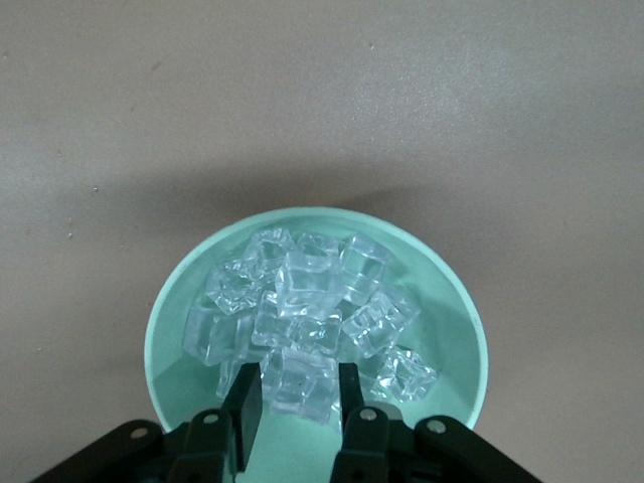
Q: Distance of the spot at <268, 18> from the lens?
A: Approx. 17.2 cm
Q: Tell me the distance from the viewpoint to the spot at <282, 202>.
A: Approx. 19.1 cm
Q: Need depth of the spot at <43, 53> from the camera.
A: Approx. 17.9 cm
Q: Find the depth of the spot at <497, 162>.
A: Approx. 18.2 cm
Q: Say whether the spot at <260, 61> is located less than 7.4 cm from the camera that shot this.
A: Nope
